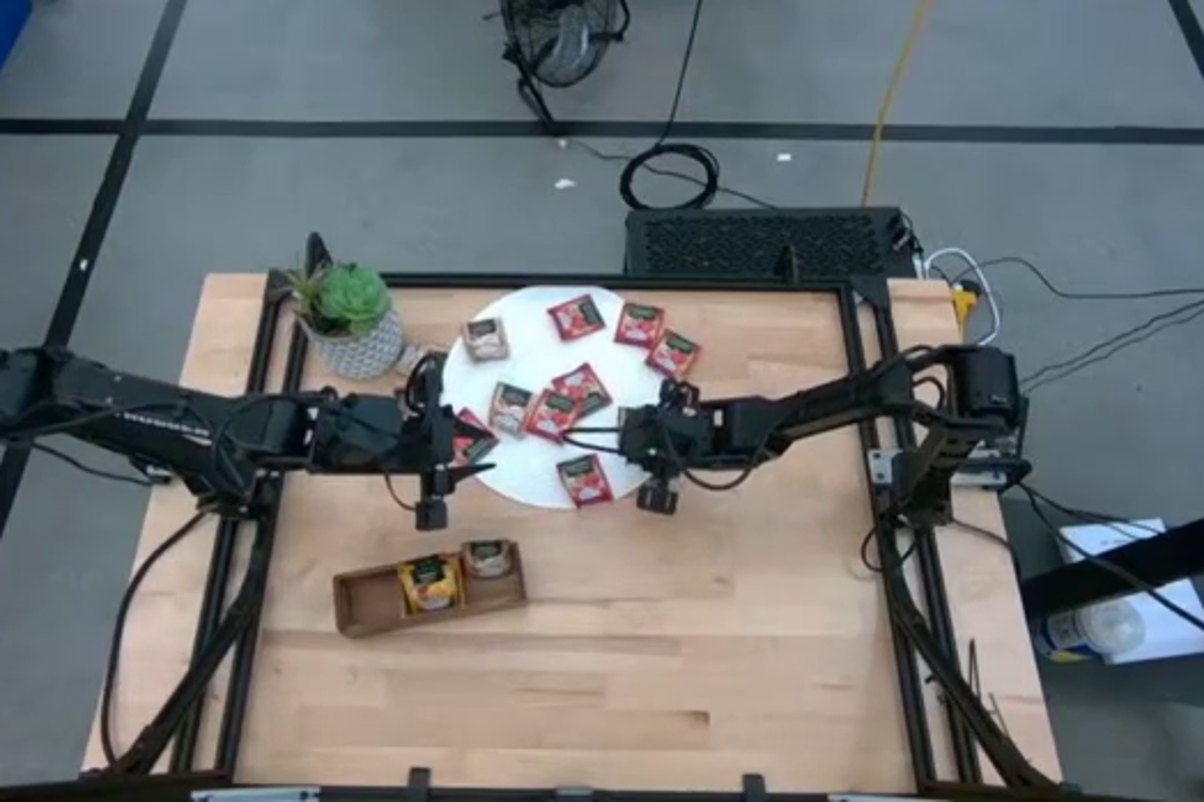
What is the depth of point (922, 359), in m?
0.706
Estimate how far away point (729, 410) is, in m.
0.848
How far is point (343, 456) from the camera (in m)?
0.731
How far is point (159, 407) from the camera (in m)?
0.708
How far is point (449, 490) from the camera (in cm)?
82.0
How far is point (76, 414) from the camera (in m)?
0.697
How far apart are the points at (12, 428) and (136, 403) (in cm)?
12.1
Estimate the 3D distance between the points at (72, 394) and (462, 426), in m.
0.383
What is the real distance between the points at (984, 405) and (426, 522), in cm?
56.6
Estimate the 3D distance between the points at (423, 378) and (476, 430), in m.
0.089
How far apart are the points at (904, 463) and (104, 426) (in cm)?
92.4
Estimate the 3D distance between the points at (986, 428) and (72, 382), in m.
0.851
